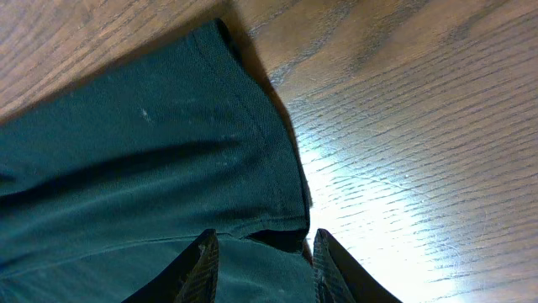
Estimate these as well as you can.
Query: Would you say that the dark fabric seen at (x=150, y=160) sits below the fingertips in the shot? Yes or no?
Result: no
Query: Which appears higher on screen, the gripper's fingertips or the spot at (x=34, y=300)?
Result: the gripper's fingertips
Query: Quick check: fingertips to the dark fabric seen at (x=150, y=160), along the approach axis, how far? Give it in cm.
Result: 9.7 centimetres
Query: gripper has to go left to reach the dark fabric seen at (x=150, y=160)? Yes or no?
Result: yes
